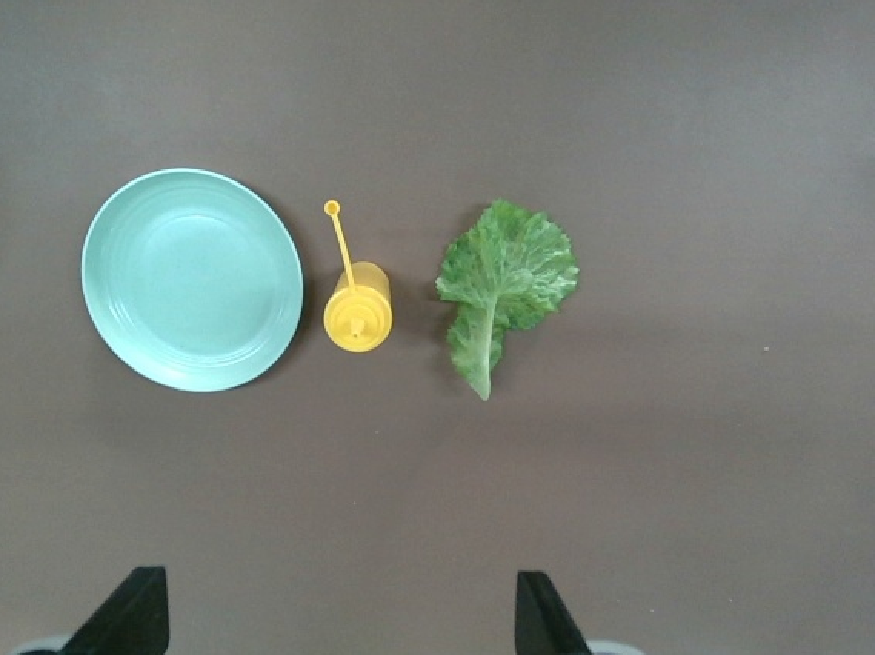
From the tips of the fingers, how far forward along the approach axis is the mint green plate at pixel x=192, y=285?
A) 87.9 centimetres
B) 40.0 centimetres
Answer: B
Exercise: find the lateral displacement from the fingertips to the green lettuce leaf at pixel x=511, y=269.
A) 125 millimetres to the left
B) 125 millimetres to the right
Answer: B
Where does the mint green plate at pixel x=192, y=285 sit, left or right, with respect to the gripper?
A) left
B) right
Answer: A
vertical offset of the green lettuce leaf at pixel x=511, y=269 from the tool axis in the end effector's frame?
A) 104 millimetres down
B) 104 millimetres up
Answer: B
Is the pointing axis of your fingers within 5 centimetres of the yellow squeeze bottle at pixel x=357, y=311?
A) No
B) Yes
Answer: A
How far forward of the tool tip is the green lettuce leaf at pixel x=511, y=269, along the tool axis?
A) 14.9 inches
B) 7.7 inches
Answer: A
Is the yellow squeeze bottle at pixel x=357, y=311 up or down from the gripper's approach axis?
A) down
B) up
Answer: B
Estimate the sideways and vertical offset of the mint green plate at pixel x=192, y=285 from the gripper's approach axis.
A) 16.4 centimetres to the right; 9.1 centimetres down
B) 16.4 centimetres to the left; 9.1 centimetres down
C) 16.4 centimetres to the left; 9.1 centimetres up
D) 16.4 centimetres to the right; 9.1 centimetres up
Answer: C
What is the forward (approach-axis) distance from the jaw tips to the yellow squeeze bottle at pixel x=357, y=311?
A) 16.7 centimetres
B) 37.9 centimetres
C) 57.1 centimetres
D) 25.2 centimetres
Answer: D
